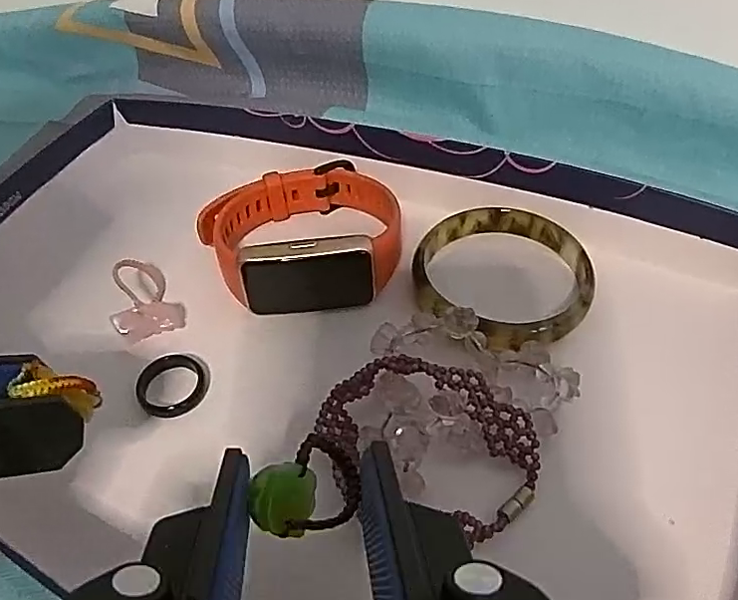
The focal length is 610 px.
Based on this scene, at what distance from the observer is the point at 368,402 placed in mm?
164

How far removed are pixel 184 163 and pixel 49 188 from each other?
6.4 cm

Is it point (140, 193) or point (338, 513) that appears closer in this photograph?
point (338, 513)

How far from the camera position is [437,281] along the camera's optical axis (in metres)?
0.21

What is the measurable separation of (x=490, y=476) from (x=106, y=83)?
1.210 ft

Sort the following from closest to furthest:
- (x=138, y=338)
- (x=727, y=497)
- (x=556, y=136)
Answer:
(x=727, y=497)
(x=138, y=338)
(x=556, y=136)

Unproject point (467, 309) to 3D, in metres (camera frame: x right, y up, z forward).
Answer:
(0.029, -0.003, 0.178)

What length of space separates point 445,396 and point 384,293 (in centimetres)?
5.4

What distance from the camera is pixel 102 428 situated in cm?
17.2

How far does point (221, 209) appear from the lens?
218 mm

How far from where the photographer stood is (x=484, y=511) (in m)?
0.15

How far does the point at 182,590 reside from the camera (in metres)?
0.08

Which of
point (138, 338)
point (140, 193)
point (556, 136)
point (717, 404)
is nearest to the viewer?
point (717, 404)

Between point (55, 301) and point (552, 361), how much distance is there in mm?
179

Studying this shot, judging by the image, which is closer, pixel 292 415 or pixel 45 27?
pixel 292 415

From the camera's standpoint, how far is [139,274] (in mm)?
219

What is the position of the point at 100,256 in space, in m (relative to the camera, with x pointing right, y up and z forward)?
(-0.107, 0.018, 0.227)

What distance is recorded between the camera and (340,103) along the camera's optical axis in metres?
0.33

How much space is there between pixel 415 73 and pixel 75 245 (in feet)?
0.60

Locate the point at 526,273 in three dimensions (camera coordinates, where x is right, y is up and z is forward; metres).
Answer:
(0.055, 0.009, 0.208)

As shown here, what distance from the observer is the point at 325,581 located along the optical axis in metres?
0.14

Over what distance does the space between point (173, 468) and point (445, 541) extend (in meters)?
0.10

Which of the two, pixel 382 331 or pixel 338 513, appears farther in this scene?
pixel 382 331
